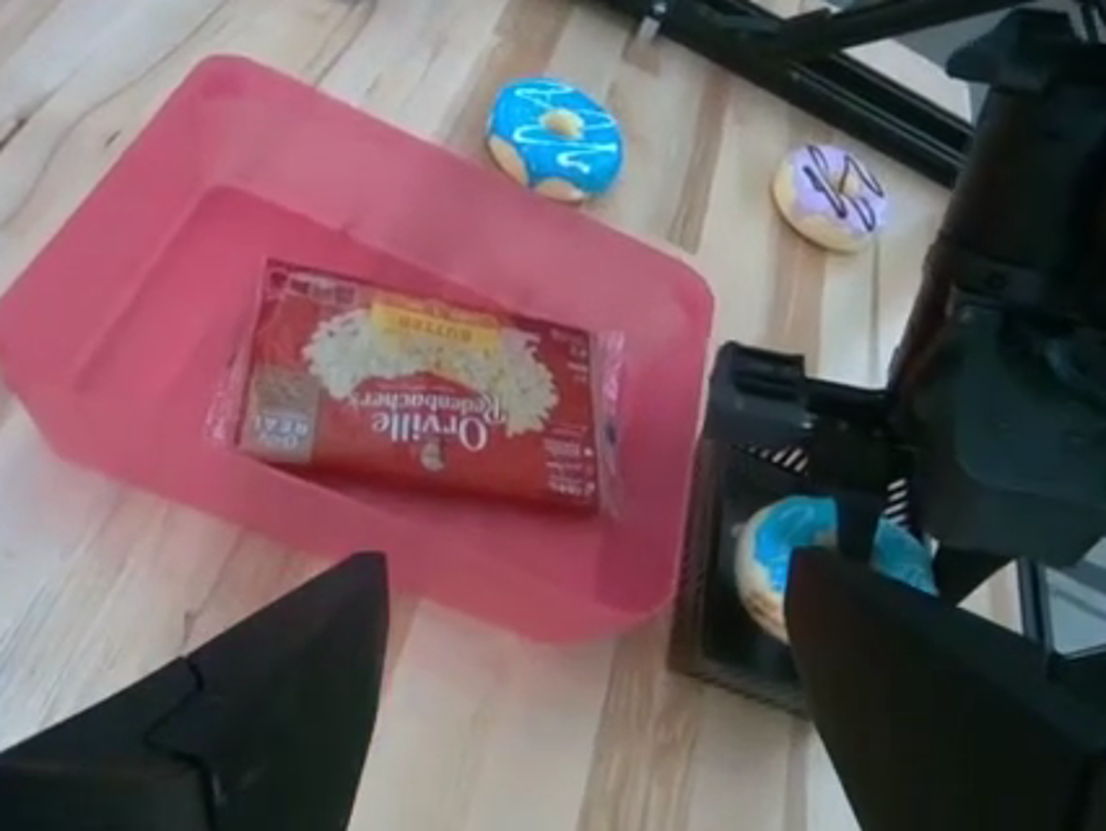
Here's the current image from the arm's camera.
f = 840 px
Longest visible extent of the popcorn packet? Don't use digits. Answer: seven inches
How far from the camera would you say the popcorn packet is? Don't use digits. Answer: fifteen inches
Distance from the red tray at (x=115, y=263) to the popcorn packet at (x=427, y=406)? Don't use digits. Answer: six inches
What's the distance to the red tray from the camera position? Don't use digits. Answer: thirteen inches
